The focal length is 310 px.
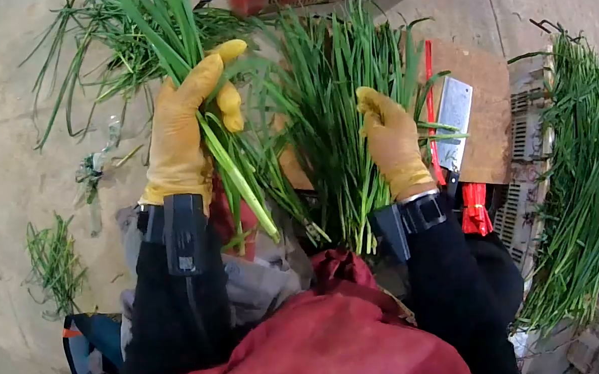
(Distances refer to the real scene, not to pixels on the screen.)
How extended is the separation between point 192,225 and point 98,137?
668mm

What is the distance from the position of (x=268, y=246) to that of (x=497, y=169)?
48.0 cm

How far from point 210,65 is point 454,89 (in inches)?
18.73

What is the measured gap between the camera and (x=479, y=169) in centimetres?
53.6

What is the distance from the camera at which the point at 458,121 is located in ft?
1.725

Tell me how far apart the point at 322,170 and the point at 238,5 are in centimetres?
46.4

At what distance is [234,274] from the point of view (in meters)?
0.324

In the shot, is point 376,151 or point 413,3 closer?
point 376,151

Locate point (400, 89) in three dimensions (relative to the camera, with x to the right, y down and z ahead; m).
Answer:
(0.176, -0.161, 0.489)

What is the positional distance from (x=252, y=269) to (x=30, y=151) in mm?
824

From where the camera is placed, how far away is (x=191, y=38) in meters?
0.244

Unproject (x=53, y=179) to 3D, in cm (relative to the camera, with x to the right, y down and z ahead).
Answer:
(-69.2, -0.5, 67.6)

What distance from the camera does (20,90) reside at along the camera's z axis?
62.5 centimetres

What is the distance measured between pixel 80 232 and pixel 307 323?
0.764m

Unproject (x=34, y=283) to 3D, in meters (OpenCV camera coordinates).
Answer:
(-0.836, 0.345, 0.692)

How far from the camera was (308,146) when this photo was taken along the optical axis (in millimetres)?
493

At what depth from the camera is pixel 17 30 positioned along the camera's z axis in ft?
1.895

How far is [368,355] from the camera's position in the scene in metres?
0.225

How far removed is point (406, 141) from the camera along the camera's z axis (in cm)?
37.4
